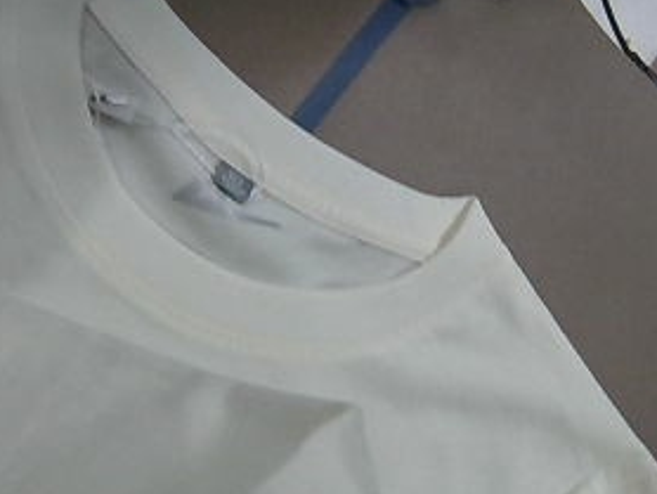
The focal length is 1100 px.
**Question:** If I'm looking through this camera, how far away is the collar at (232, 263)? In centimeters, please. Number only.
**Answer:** 39.5

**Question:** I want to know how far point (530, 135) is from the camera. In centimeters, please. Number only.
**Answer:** 45.4

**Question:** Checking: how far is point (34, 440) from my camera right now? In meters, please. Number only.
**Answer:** 0.359

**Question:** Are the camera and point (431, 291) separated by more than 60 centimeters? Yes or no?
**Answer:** No

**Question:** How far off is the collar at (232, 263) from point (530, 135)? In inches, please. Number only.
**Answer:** 5.6

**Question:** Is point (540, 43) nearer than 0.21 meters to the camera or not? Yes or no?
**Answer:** No

